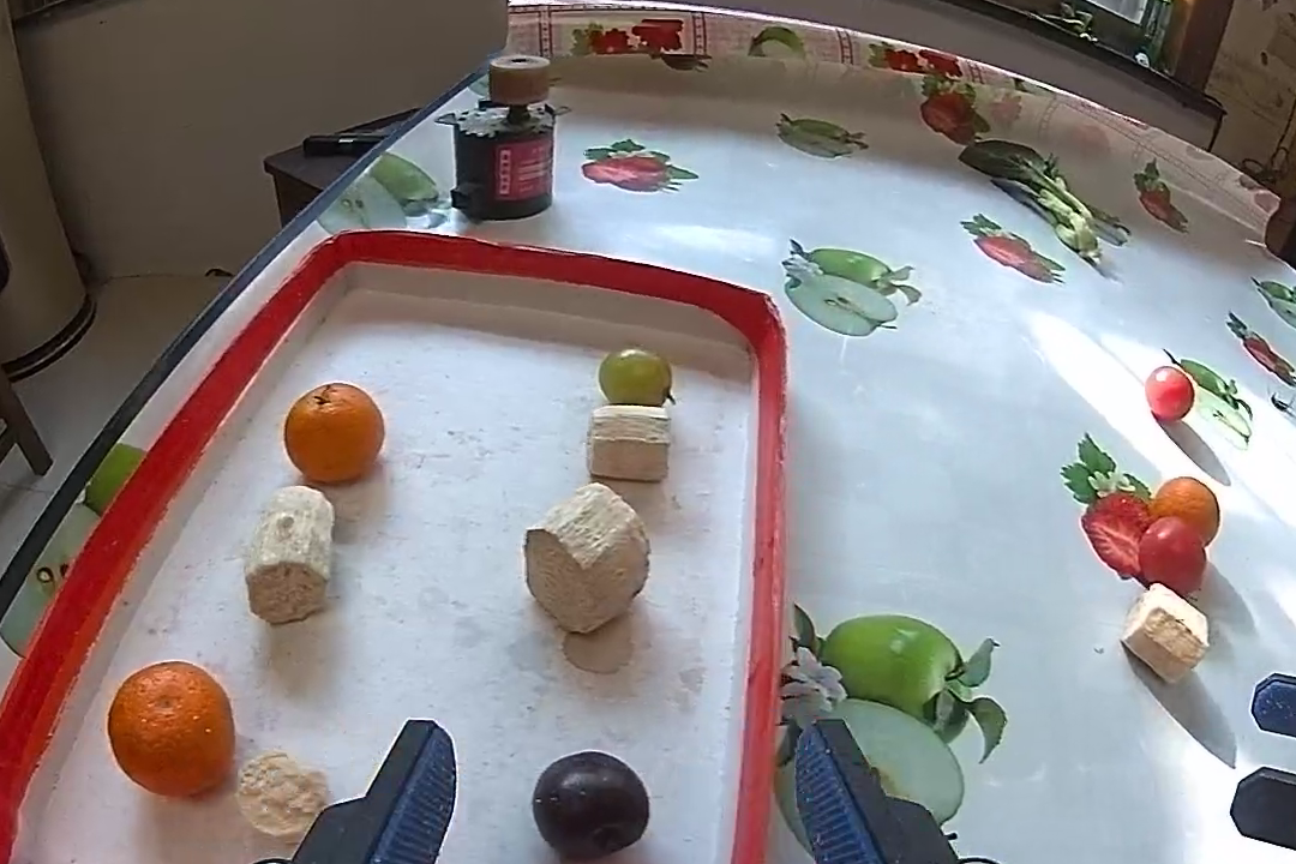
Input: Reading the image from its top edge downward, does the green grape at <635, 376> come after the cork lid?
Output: yes
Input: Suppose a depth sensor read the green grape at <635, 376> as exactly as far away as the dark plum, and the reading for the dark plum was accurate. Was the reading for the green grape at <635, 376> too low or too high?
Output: too low
